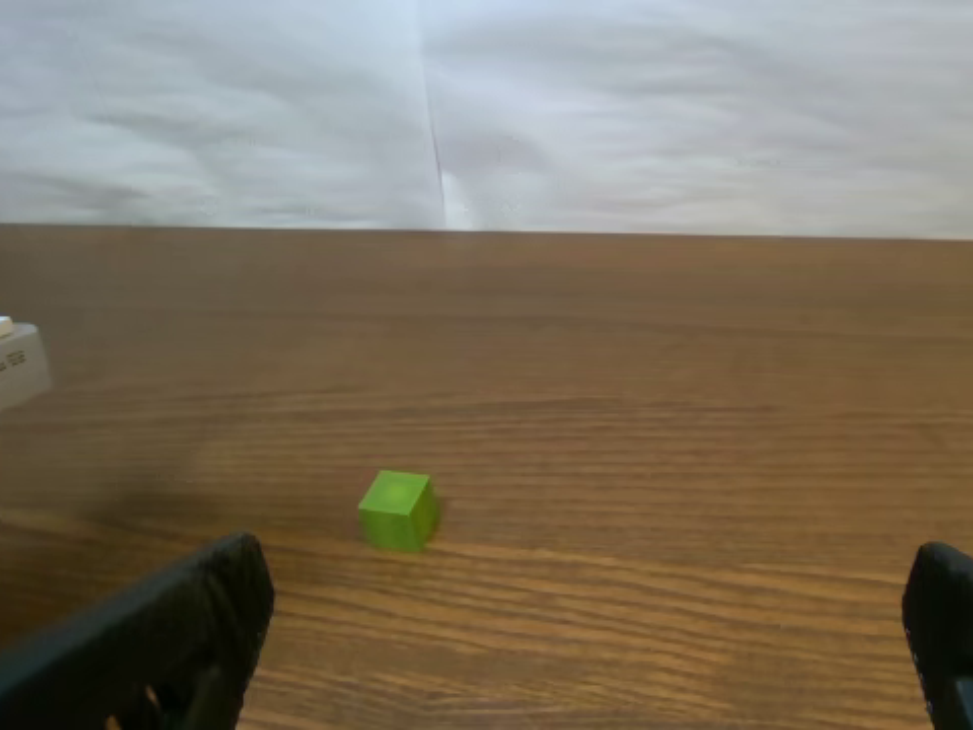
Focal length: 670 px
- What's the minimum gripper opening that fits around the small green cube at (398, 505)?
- Maybe 1.4 in.
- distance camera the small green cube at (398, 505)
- Somewhere near 12.4 in.
